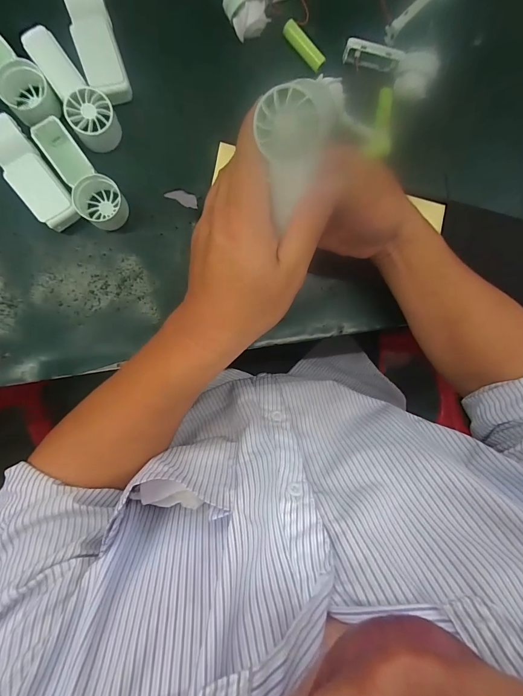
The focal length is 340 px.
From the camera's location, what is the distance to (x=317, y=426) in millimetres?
323

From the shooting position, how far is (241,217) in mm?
196

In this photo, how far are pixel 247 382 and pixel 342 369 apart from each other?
0.217m

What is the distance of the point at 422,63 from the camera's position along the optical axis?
332mm

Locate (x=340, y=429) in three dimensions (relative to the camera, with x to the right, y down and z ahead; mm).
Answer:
(75, 78, 320)

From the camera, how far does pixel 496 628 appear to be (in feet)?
0.467

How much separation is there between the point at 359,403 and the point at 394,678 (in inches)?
12.13

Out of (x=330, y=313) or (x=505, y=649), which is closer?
(x=505, y=649)

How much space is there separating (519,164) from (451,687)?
19.20 inches

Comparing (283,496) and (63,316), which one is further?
(63,316)

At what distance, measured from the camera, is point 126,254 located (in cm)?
33.1

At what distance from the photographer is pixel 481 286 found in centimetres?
30.7

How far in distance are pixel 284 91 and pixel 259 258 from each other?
0.086 m

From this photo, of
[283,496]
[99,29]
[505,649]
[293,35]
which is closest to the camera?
[505,649]

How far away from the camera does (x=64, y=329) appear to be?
325mm

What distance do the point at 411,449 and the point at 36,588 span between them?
0.918ft

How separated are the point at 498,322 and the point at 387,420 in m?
0.132

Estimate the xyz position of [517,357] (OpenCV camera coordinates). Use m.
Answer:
(0.228, 0.009, 0.301)

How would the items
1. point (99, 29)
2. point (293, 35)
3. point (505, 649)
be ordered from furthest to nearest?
point (293, 35) → point (99, 29) → point (505, 649)

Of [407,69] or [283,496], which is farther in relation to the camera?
[407,69]

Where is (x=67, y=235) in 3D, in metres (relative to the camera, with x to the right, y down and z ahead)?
(-0.185, -0.108, 0.324)

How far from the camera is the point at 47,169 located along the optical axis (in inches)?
11.56

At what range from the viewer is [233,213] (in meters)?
0.198
